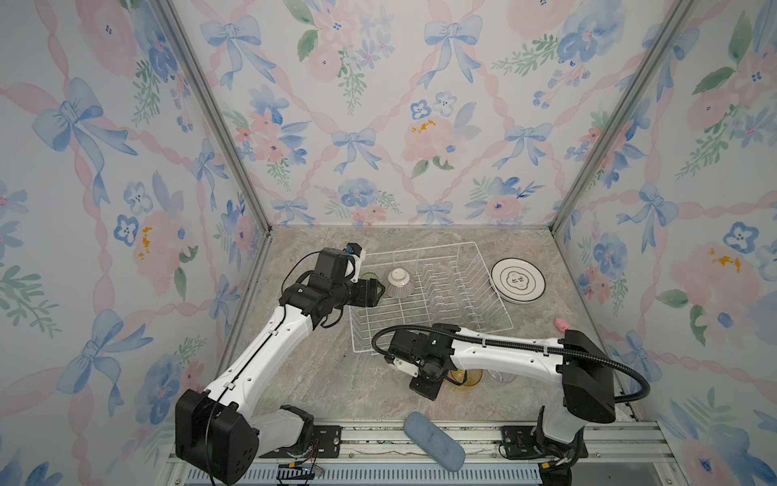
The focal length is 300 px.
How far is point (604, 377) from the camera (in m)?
0.480
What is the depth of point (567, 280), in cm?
106.8
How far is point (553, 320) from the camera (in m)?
0.968
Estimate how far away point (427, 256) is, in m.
1.134
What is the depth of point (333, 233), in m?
1.213
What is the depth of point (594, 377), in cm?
48.0
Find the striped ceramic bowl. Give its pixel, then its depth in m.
(399, 286), 0.970 m
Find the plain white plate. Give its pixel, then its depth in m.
(516, 280), 1.033 m
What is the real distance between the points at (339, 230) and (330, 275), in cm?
65.2
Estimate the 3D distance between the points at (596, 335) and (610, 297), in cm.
13.3
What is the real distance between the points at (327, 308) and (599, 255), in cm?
92.7
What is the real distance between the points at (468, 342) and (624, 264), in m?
0.673
